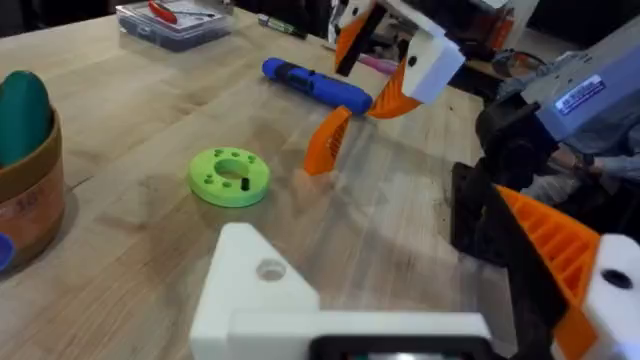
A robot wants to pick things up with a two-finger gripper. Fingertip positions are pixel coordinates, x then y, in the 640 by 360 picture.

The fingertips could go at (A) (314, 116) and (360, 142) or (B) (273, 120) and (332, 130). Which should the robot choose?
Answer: A

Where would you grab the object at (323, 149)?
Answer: [[303, 126], [361, 138]]

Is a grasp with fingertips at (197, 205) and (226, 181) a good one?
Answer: Yes

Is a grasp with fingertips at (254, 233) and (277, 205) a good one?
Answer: No

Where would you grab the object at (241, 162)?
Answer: [[204, 203], [271, 178]]

